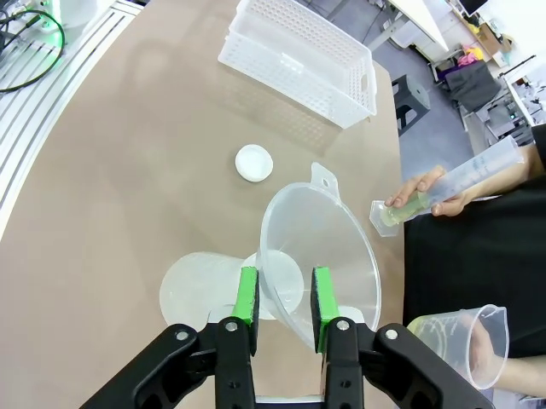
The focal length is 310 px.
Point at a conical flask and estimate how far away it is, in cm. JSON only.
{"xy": [200, 285], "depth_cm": 33.9}
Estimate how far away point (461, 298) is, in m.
0.443
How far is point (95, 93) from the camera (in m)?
0.345
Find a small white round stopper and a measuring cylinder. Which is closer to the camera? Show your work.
Small white round stopper: at (253, 163), depth ≈ 42.5 cm
Measuring cylinder: at (401, 212), depth ≈ 47.8 cm
Comparison: 42.5 < 47.8
Closer: small white round stopper
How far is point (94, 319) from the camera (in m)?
0.266
